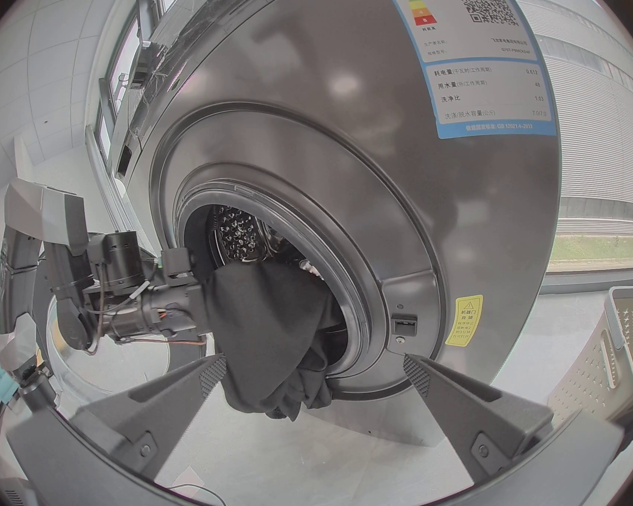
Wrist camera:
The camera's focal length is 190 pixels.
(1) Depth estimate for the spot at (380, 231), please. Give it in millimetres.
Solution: Approximately 121 mm.
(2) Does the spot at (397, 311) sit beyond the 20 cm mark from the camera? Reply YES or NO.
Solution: NO
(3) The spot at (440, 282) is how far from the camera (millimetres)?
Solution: The depth is 112 mm.
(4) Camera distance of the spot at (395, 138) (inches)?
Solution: Maybe 3.3 in.
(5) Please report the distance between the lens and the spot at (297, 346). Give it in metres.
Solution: Estimated at 0.168 m.
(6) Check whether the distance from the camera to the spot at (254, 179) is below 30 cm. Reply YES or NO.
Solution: YES
